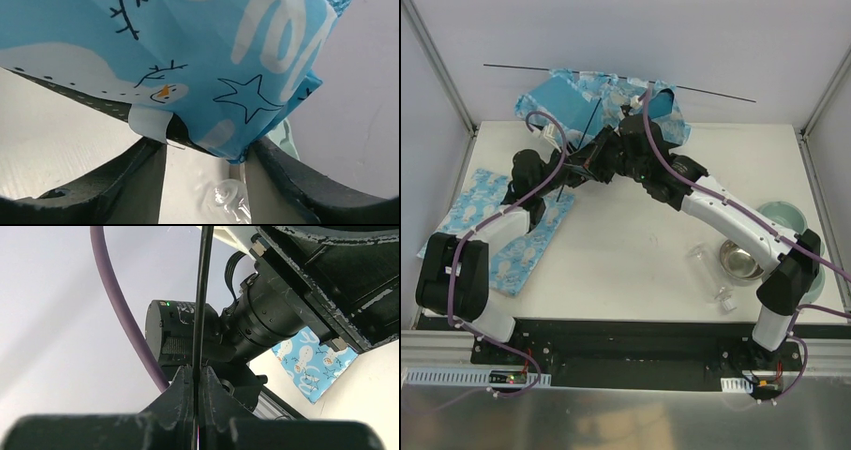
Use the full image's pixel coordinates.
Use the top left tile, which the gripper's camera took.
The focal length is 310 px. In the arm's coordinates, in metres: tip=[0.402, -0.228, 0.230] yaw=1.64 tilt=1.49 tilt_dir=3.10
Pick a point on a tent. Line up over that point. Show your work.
Tent: at (191, 25)
Where the gripper would land: (2, 195)
Error right in the picture ~ -0.064 m, after correcting for the viewing angle (in raw pixels, the point is right of the landing spot)
Error up in the picture ~ -0.003 m
Picture right, in the arm's axes = (cos(yaw), sin(yaw)) = (cos(1.64), sin(1.64)) = (-0.069, 0.998)
Picture up, in the arm's axes = (-sin(yaw), cos(yaw)) = (-0.998, -0.069)
Move = error right * picture right + error up * picture up = -0.064 * (-0.069, 0.998) + (-0.003) * (-0.998, -0.069) = (0.007, -0.064) m
Goal = tip + move = (0.402, -0.228) + (0.007, -0.064) = (0.409, -0.292) m
Distance to move = sqrt(0.007**2 + (-0.064)**2) = 0.064 m
Lined up to begin with (within 0.02 m)? 0.064 >= 0.02, so no
